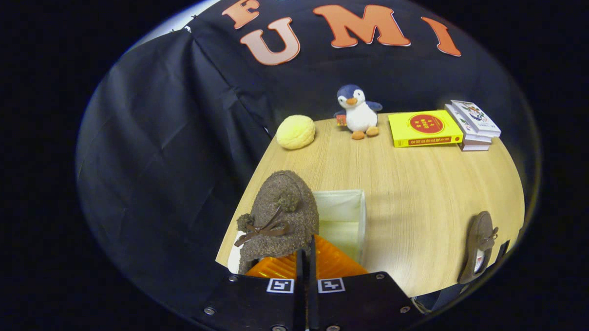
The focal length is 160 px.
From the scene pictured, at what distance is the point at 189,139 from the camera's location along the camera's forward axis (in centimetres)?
72.8

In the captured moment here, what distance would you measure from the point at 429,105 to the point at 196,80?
50.28 inches

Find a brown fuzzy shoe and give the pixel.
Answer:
(281, 213)

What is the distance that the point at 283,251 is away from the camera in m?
0.102

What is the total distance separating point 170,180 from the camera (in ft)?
2.024

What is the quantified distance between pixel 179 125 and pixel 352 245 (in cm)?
95.4

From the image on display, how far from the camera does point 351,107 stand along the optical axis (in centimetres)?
51.0

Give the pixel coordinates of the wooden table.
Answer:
(427,193)

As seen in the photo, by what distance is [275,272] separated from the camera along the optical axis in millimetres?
78

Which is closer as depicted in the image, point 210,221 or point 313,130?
point 313,130

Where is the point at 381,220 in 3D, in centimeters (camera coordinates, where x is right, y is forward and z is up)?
(21.0, 32.6, -15.4)

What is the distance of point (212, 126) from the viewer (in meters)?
0.875

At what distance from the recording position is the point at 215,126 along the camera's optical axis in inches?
34.95

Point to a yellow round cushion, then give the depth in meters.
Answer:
(295, 131), 0.589 meters

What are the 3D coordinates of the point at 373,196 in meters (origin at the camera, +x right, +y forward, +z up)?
(0.211, 0.382, -0.094)

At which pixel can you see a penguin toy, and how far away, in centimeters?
(357,111), 51.2 centimeters

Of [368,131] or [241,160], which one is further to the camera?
[241,160]

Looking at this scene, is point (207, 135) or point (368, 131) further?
point (207, 135)

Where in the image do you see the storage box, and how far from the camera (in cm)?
[347,218], 32.9 cm

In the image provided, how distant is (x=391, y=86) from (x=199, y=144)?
3.398ft

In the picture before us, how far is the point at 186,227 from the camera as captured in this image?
62.9 cm

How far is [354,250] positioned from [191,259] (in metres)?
0.838

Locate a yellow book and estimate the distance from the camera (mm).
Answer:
(425, 128), 392 mm
